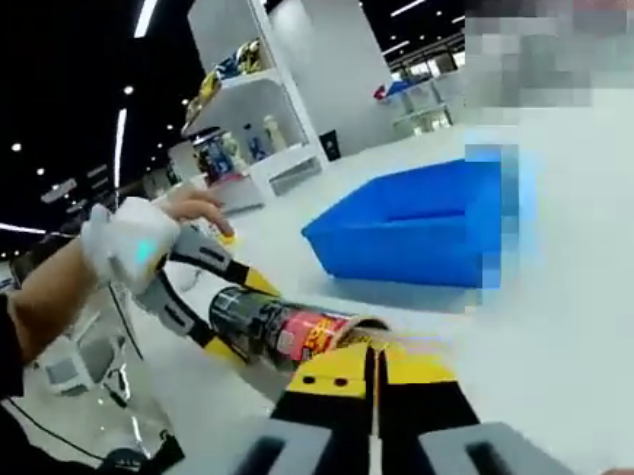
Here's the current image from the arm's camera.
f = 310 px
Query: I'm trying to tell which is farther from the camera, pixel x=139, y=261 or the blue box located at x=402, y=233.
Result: That would be the blue box located at x=402, y=233.
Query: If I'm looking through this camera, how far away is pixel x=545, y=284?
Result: Its depth is about 198 mm.
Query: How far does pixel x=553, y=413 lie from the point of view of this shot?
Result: 113 mm or so.
